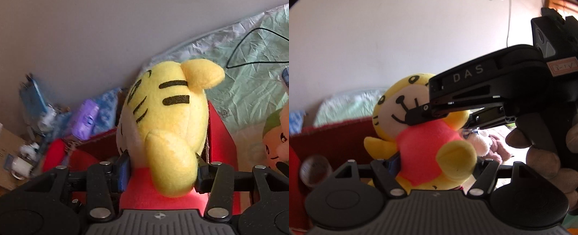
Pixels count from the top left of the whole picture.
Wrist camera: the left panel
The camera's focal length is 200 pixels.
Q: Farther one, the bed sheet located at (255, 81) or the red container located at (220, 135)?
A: the bed sheet
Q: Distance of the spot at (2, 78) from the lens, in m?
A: 1.032 meters
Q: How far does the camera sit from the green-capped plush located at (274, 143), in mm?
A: 223 millimeters
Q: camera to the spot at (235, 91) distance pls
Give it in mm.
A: 394 millimeters
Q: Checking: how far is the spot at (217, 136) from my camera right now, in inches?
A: 9.0 inches
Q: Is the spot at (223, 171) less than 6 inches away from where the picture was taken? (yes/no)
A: yes
